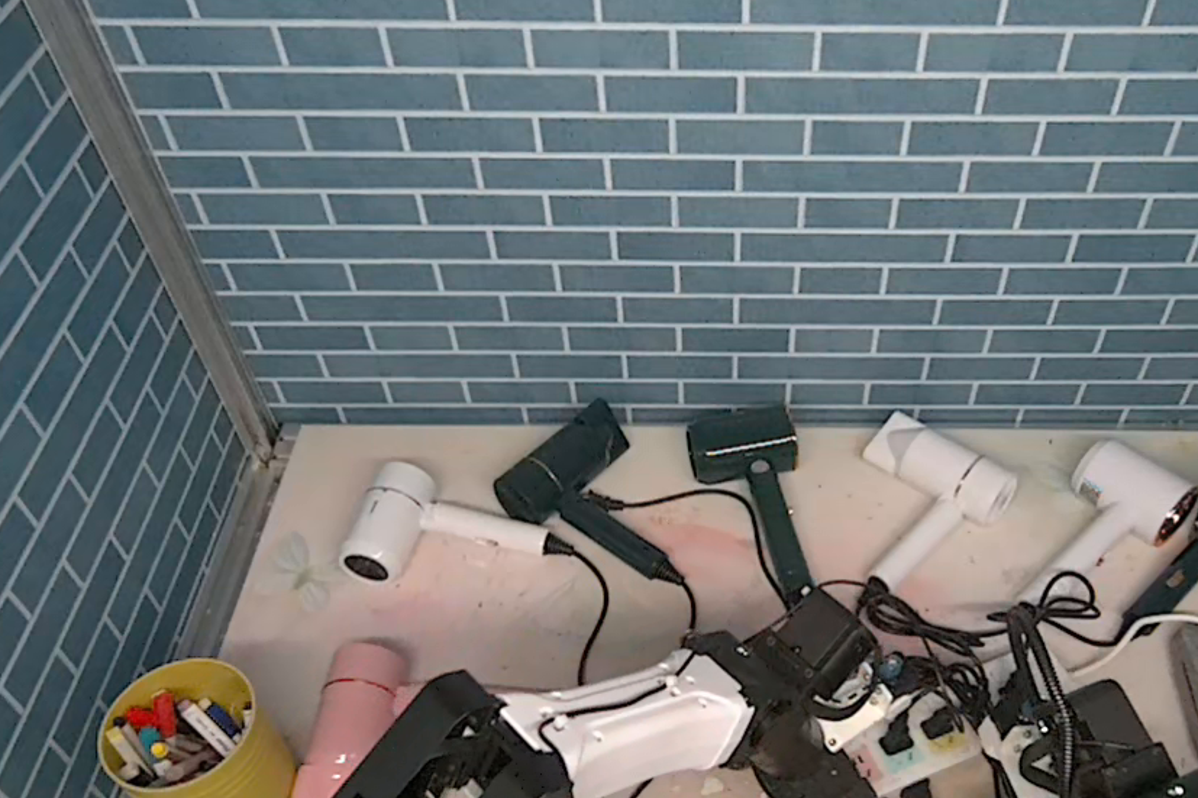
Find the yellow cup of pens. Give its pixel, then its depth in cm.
(191, 742), 87.6 cm
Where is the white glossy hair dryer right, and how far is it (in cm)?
(1127, 491), 112.5 cm
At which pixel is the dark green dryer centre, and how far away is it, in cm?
(758, 443), 114.1 cm
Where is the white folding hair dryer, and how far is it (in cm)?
(966, 485), 111.3 cm
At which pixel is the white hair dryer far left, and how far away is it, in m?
(401, 504), 1.093 m
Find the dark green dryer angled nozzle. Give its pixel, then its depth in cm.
(549, 481), 111.5 cm
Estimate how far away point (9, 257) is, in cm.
83.9
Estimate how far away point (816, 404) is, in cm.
124.5
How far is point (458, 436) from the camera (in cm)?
125.5
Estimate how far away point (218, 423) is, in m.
1.192
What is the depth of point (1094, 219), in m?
1.055
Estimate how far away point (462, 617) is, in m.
1.074
